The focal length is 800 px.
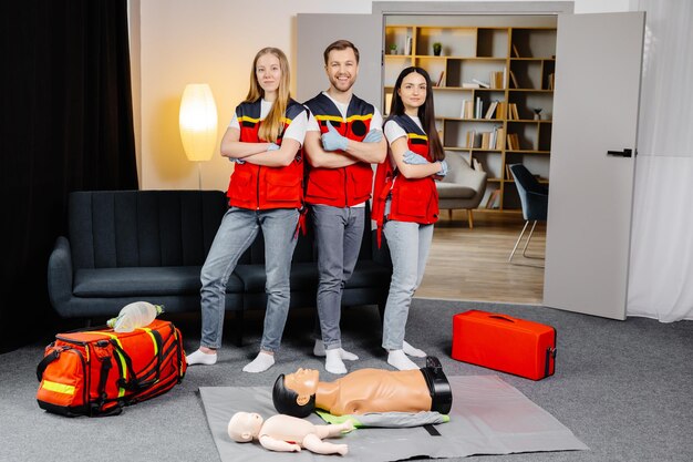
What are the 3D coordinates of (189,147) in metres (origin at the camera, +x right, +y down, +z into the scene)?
(-1.05, -0.55, 5.35)

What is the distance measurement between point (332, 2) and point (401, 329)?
2.59 meters

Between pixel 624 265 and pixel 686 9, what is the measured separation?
5.28 feet

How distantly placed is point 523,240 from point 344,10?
373cm

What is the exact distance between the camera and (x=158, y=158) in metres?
5.70

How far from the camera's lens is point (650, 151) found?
507cm

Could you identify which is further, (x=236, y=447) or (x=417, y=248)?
(x=417, y=248)

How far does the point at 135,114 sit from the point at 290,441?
11.1 ft

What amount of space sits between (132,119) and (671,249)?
11.6 feet

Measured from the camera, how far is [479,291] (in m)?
5.76

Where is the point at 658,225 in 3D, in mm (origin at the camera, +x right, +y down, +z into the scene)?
(1999, -36, 5141)

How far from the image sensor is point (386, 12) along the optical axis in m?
5.39

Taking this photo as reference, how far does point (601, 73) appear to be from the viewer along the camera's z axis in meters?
5.00

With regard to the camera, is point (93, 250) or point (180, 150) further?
point (180, 150)

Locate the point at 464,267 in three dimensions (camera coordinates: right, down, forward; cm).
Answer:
(99, 31, 671)

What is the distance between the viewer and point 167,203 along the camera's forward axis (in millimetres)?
4535

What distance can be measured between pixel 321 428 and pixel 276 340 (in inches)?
38.0

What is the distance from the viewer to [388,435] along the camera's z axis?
2953 mm

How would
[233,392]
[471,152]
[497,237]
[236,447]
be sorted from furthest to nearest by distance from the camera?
[471,152] > [497,237] > [233,392] > [236,447]

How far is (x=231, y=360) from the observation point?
3.92m

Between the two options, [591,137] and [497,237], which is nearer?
[591,137]

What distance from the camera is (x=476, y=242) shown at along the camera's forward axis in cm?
809

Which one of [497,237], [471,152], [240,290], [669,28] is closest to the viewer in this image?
[240,290]
